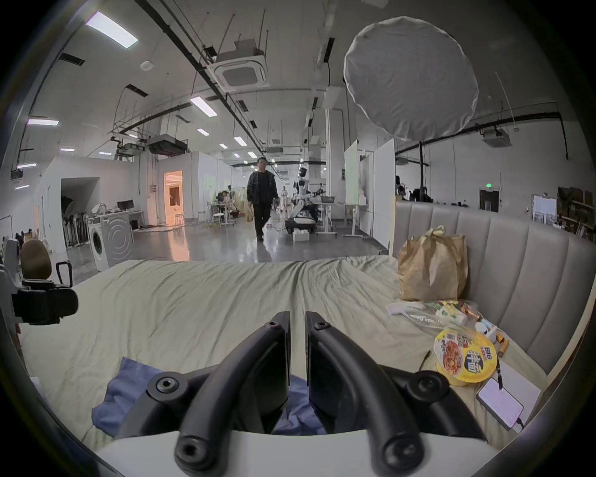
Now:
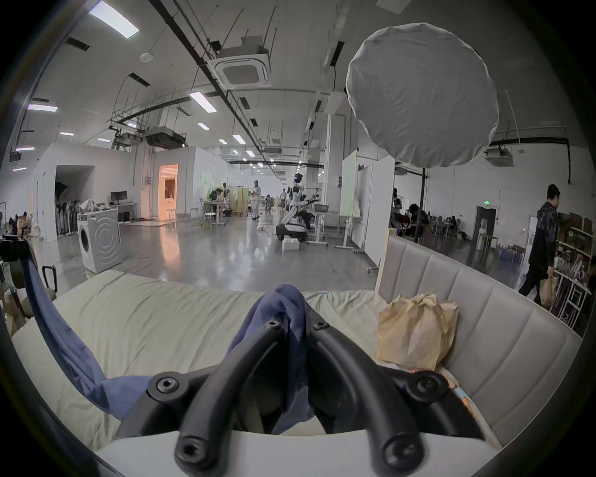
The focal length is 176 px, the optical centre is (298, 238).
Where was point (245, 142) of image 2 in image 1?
[246, 144]
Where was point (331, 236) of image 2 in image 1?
[339, 227]
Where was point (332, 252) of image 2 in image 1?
[342, 240]
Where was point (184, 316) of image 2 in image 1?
[213, 283]
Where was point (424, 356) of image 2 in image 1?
[445, 285]
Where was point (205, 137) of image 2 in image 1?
[206, 143]
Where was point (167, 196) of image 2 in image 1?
[172, 203]
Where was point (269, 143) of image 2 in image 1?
[270, 144]
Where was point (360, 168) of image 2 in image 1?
[362, 158]
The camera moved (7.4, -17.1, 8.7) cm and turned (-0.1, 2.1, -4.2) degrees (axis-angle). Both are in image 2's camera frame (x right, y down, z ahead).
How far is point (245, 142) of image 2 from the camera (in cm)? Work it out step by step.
In image 1: (246, 144)
Lens distortion: too large to triangulate
Estimated depth ≈ 652.1 cm
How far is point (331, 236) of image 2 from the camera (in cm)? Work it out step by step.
In image 1: (339, 227)
Lens distortion: small
Corrected for the turn = (339, 227) rotated by (0.1, -2.1, 4.2) degrees = (333, 230)
Disparity in y = 230 − 236 = -6 px, too small to triangulate
Estimated depth ≈ 463.9 cm
